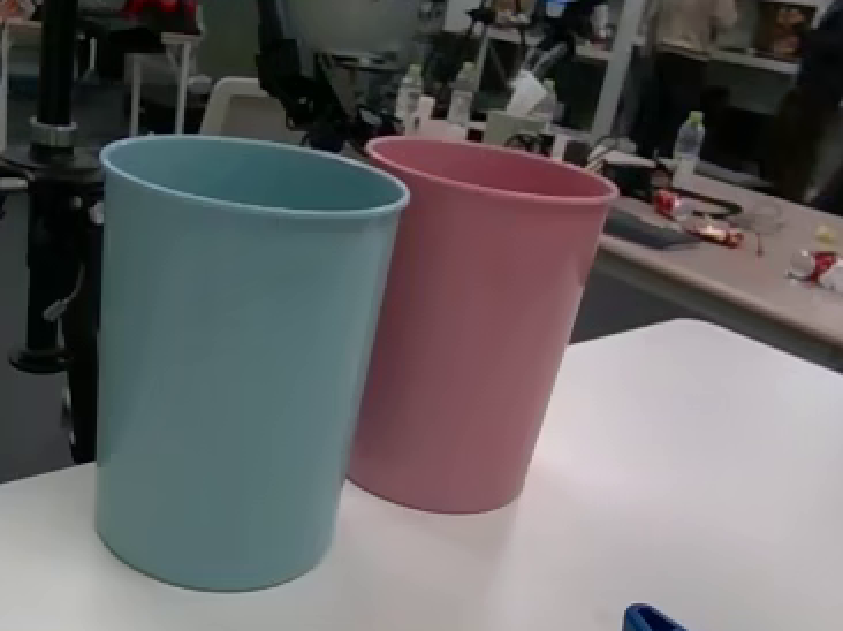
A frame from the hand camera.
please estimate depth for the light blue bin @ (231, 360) 43.9 centimeters
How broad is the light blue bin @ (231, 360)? 14.4 centimeters
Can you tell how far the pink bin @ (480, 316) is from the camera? 54.9 centimeters
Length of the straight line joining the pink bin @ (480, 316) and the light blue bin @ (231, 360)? 18.3 centimeters
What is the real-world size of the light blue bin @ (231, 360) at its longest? 26.8 centimeters
